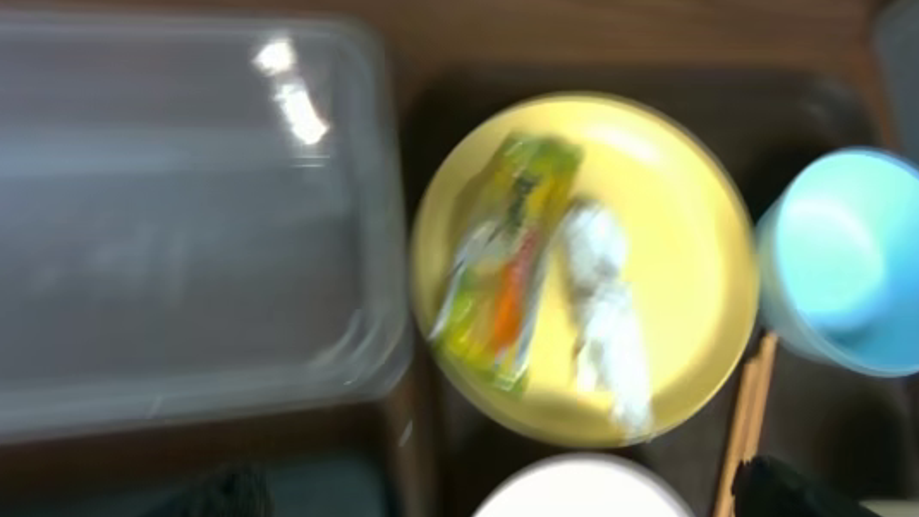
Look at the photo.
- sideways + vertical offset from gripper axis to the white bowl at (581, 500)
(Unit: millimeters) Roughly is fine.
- Approximately 40 millimeters to the right and 138 millimeters down.
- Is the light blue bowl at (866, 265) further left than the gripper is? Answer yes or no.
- no
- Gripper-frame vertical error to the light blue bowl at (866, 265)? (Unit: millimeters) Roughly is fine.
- The up/down move of the end effector in its own frame that lines it up with the light blue bowl at (866, 265) is 61 millimeters down.
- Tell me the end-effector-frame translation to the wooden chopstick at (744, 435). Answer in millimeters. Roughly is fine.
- The TCP reaches the wooden chopstick at (744, 435) after a tool-frame translation of 134 millimeters to the right, 132 millimeters down and 166 millimeters forward.
